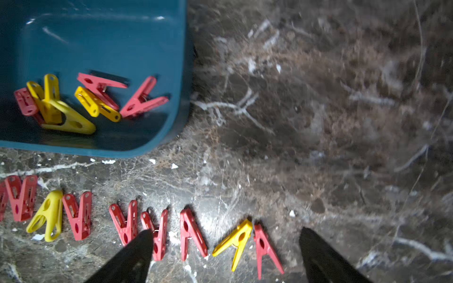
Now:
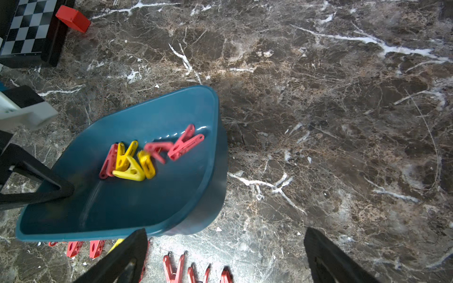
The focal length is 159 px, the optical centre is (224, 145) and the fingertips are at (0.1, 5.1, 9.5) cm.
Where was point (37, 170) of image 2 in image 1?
out of view
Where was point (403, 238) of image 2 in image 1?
[375, 145]
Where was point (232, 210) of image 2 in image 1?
[189, 142]
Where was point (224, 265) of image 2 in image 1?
[184, 203]
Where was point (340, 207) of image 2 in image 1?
[312, 121]
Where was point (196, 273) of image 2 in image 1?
[154, 217]
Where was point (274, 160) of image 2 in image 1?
[237, 74]
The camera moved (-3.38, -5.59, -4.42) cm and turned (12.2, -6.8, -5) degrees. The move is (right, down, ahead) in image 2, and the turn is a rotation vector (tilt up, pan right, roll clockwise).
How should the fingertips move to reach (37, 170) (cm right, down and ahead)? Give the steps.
In image 1: out of view, so can't triangulate
Estimated depth ≈ 19.1 cm
Right of the camera ≈ -22.5 cm
Down from the camera ≈ 2.8 cm
Offset = (right, down, depth) − fingertips = (-22.5, 2.8, 19.1) − (0.1, 5.1, 9.5) = (-22.6, -2.3, 9.6) cm
Would the fingertips close on that exact spot? no
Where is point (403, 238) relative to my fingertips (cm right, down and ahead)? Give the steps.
In image 1: (375, 145)
Lens distortion: small, but non-square pixels can throw off triangulation
Estimated depth ≈ 19.5 cm
Right of the camera ≈ 22.1 cm
Down from the camera ≈ 10.7 cm
Offset = (right, down, depth) − fingertips = (22.1, 10.7, 19.5) − (0.1, 5.1, 9.5) = (22.0, 5.6, 10.0) cm
Would the fingertips close on that exact spot? no
